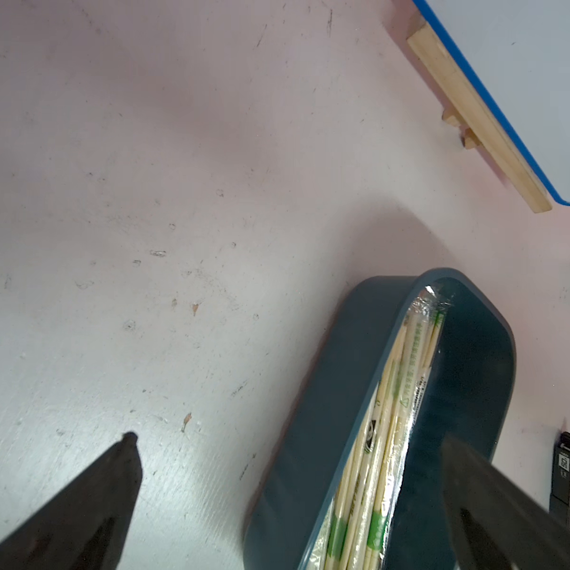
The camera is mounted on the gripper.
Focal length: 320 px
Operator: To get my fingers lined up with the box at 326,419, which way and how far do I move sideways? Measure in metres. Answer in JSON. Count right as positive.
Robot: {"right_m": 0.024}
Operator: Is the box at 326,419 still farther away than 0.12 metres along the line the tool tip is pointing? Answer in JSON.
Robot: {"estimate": false}
